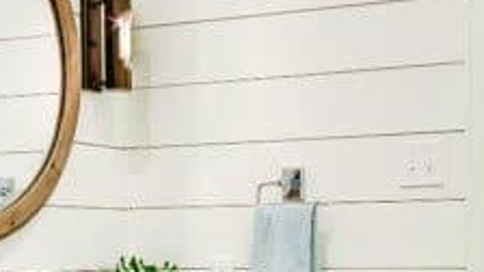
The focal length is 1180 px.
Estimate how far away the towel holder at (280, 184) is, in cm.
315.4
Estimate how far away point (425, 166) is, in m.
3.01
